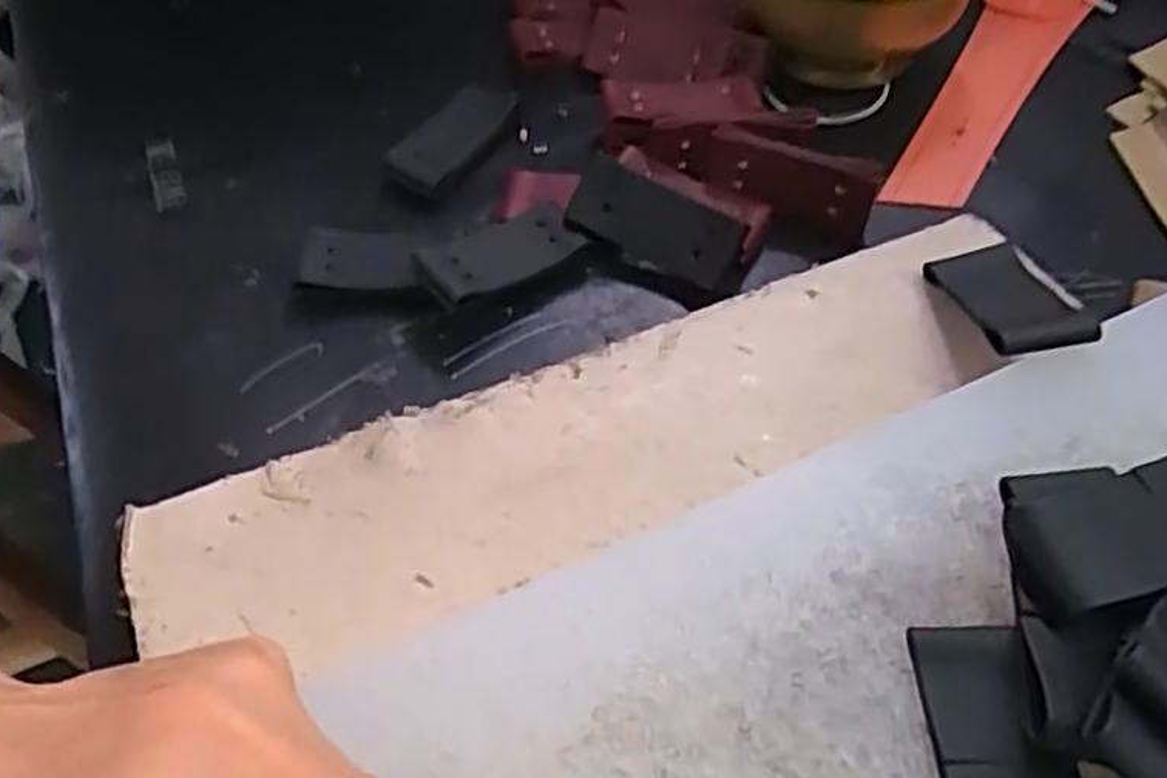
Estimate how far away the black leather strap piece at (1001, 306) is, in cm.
30.2
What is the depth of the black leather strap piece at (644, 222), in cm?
36.8
